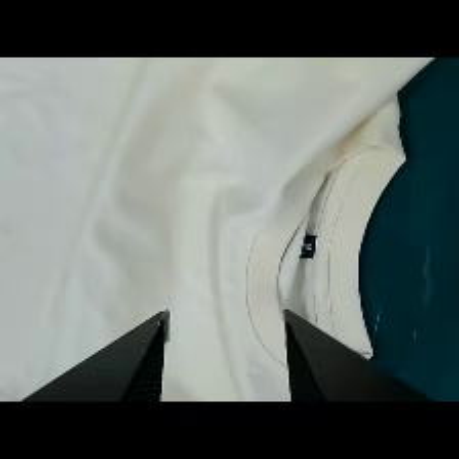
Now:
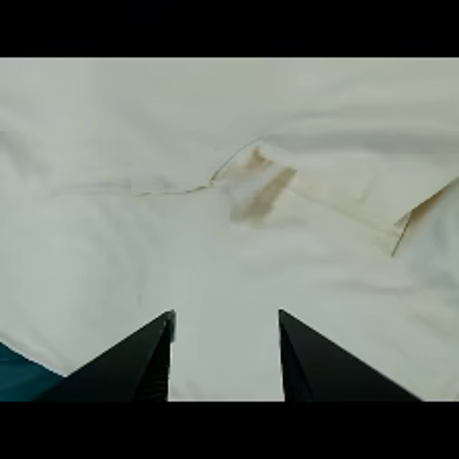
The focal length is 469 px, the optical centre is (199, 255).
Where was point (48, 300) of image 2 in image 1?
out of view
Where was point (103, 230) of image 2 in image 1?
out of view
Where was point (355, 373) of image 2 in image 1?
on the gripper
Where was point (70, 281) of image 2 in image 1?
out of view
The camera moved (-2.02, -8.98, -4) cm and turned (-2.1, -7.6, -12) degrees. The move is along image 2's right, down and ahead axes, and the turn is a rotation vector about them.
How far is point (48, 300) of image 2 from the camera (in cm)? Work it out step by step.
Same point in image 1: out of view, so can't triangulate
Depth ~ 51.1 cm
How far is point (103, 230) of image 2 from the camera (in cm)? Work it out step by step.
Same point in image 1: out of view, so can't triangulate
Depth ~ 47.0 cm
